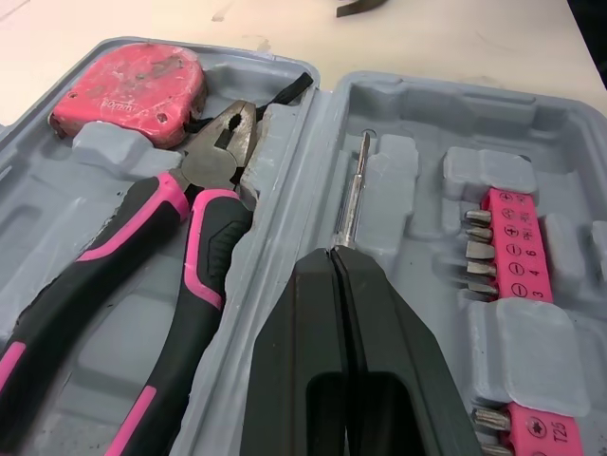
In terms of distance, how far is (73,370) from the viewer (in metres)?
0.107

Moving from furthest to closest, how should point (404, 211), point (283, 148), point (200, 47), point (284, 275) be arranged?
point (200, 47), point (283, 148), point (404, 211), point (284, 275)

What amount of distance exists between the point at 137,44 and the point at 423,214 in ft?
0.516

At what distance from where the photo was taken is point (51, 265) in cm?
12.3

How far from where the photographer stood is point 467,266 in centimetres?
12.8

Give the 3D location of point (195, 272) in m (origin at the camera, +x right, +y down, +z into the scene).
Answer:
(-0.033, 0.013, 0.116)

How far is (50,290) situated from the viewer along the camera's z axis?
0.113 m

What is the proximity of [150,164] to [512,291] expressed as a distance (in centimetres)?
13.9

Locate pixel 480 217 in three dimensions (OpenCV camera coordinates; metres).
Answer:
(0.063, -0.005, 0.132)

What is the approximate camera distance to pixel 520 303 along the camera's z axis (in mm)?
109

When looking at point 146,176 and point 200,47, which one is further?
point 200,47

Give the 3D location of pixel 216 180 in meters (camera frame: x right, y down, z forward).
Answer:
(-0.033, -0.019, 0.142)

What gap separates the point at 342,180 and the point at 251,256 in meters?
0.045

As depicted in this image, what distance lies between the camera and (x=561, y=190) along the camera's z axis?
0.145 m

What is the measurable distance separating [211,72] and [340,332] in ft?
0.527

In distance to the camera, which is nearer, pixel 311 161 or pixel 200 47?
pixel 311 161

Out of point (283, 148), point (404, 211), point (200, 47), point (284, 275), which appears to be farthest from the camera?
point (200, 47)

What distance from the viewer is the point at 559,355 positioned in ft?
0.320

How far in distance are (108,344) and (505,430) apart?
0.111 meters

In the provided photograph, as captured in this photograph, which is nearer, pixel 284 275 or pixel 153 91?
pixel 284 275

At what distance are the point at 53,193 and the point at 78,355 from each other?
7.0cm

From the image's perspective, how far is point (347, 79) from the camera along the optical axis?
170 mm

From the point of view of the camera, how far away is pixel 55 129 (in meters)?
0.159
